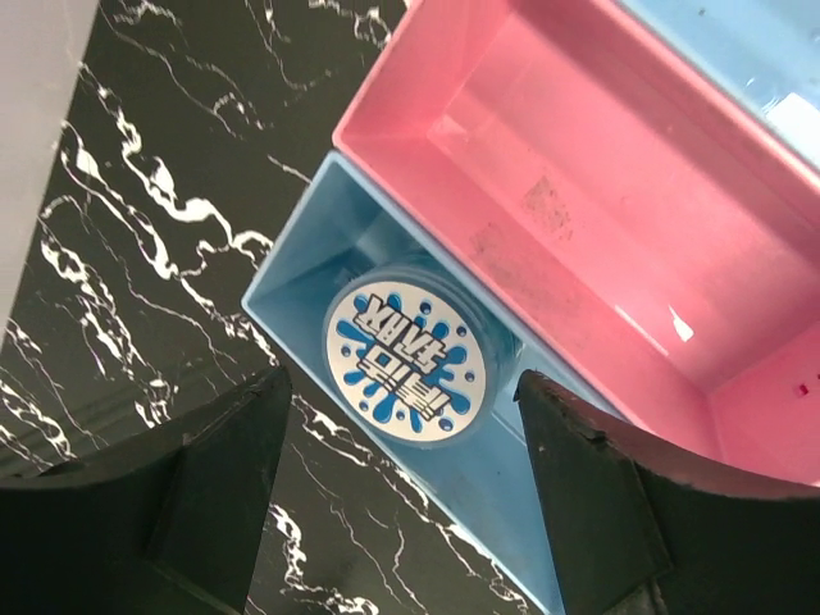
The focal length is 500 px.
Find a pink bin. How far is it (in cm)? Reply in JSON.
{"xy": [628, 210], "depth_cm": 18.9}
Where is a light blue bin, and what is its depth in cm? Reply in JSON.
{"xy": [346, 229], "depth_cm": 21.2}
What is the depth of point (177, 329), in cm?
31.0
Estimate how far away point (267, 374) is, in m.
0.132
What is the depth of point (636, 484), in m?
0.075
